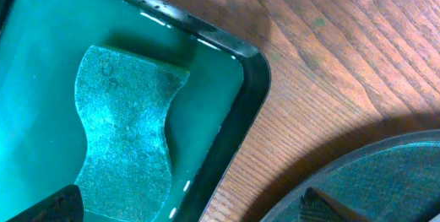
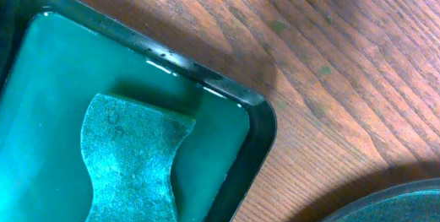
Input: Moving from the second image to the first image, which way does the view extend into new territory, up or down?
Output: down
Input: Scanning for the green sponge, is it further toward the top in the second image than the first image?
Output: no
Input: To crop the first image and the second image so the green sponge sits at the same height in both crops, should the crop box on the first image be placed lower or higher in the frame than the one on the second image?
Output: higher
